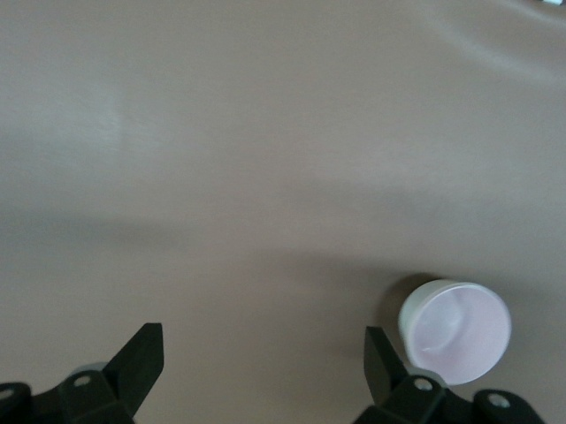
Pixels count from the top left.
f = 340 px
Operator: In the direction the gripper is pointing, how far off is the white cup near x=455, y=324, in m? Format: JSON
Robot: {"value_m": 0.233}
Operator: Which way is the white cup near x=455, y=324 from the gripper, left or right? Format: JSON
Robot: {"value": "right"}
